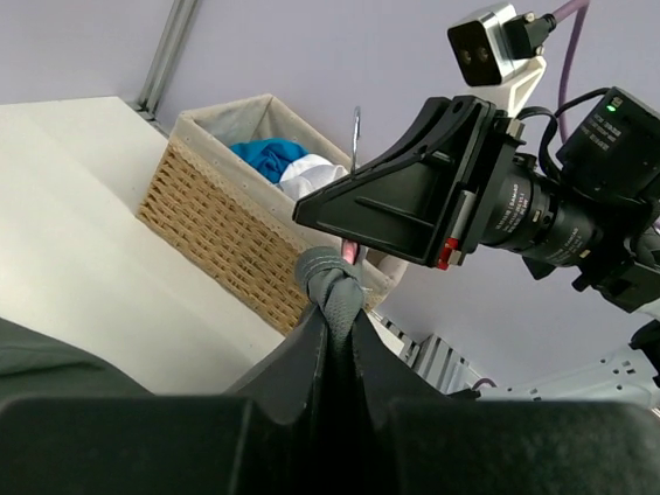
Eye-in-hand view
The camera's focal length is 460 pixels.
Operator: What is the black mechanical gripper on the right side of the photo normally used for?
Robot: It is normally used for grasping, holding and moving objects.
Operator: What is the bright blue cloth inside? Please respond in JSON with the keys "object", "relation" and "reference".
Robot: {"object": "bright blue cloth", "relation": "in", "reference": "woven basket"}
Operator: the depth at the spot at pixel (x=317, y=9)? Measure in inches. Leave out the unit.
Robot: 29.6
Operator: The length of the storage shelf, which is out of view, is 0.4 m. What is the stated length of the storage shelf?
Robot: The stated length of the storage shelf is 0.4 m.
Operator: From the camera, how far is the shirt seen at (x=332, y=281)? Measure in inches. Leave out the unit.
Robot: 5.5
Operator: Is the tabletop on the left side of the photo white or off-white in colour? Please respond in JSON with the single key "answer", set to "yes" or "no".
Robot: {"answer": "yes"}
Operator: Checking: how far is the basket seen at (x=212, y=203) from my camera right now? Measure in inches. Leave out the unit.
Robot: 24.2
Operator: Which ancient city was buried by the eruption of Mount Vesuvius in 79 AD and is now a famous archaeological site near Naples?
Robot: The ancient city was Pompeii.
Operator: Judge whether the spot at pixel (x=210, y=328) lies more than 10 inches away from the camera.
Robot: yes
